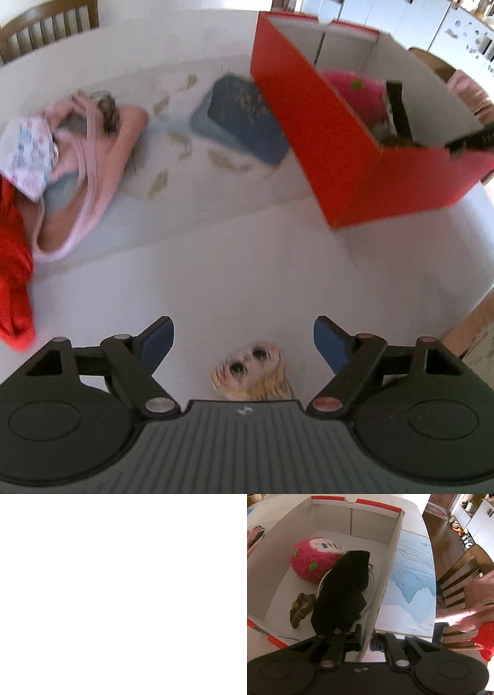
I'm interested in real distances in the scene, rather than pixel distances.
distance from the spot at pixel x=426, y=646 to the spot at pixel x=387, y=534 is roughly twenty-nine centimetres
Relative to the camera, the spot at pixel x=287, y=573 sits at a depth of twenty-four centimetres.
Comparing the spot at pixel x=361, y=534 with the spot at pixel x=301, y=649, the nearer to the camera is the spot at pixel x=301, y=649.
The estimated depth of the spot at pixel x=426, y=646 from the camera is eight centimetres.
Measured from the camera, the closer of the spot at pixel x=266, y=611 and the spot at pixel x=307, y=523 is the spot at pixel x=266, y=611.
As the crow flies, the spot at pixel x=287, y=573 to the spot at pixel x=307, y=523 is fourteen centimetres.
